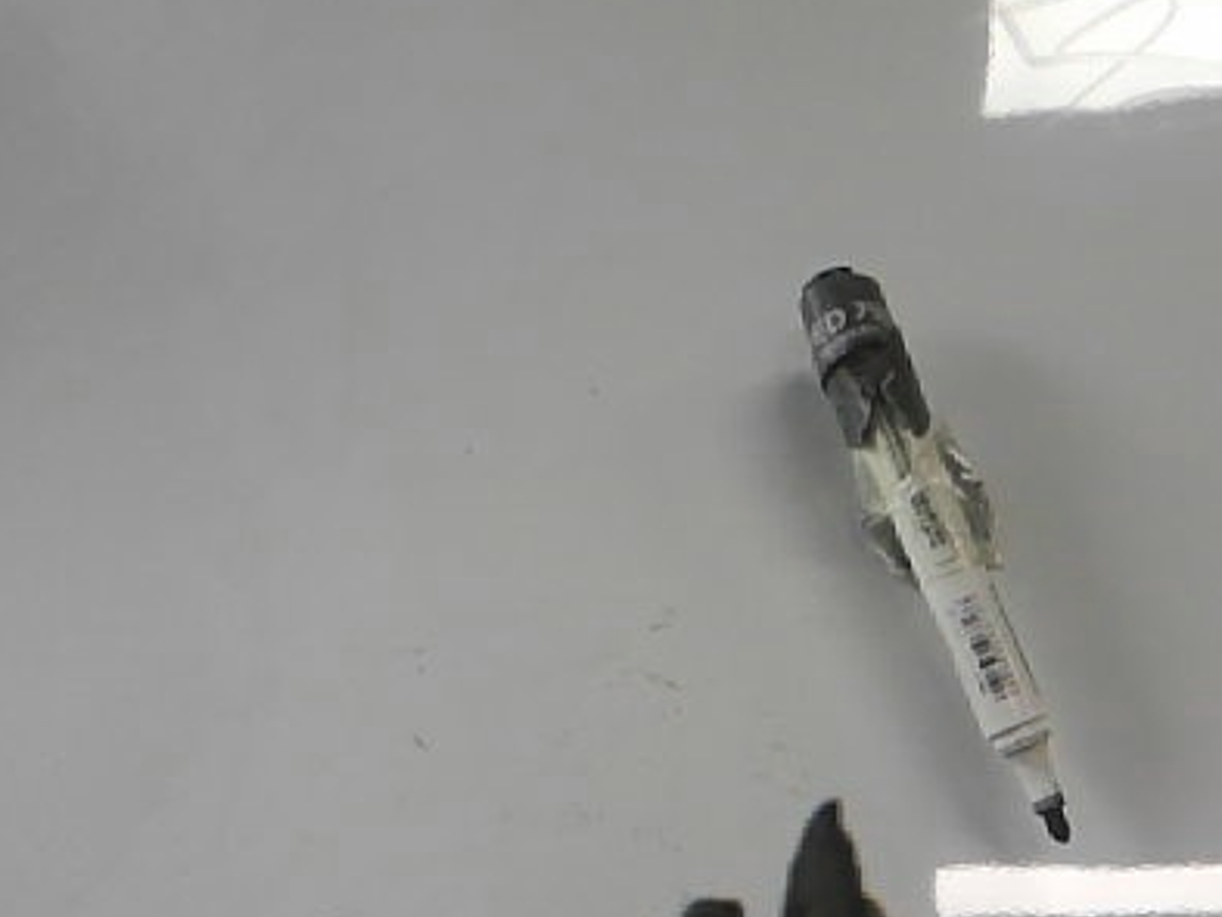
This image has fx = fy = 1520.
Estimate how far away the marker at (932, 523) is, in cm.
33.9
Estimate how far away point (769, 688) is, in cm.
35.1
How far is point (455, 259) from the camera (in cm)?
37.5
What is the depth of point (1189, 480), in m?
0.36
